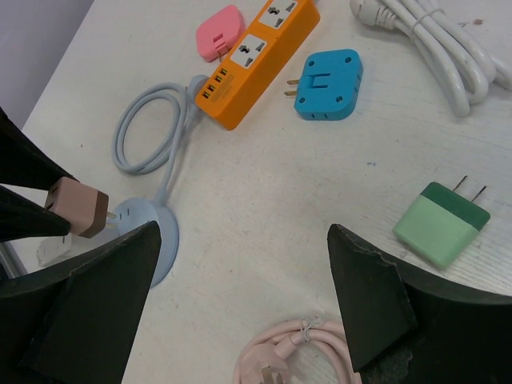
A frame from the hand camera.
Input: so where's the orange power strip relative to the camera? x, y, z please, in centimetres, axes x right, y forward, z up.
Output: [2.8, 31.4, 17.4]
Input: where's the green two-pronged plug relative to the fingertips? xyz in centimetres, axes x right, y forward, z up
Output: [12.6, 5.1, -0.1]
